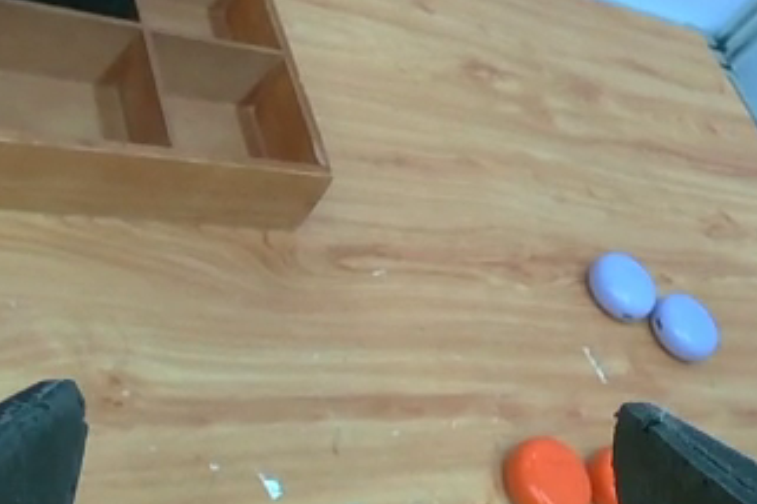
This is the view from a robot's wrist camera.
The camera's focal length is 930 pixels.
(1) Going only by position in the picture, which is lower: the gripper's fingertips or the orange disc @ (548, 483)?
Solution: The orange disc @ (548, 483).
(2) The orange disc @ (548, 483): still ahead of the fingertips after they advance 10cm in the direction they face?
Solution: Yes.
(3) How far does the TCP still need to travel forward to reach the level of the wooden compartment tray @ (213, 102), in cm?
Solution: 34.8cm.
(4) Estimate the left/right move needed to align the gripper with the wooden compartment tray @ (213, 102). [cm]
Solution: Left by 8.3cm.
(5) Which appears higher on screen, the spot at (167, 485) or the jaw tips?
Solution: The jaw tips.
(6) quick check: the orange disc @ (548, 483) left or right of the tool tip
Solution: Right.
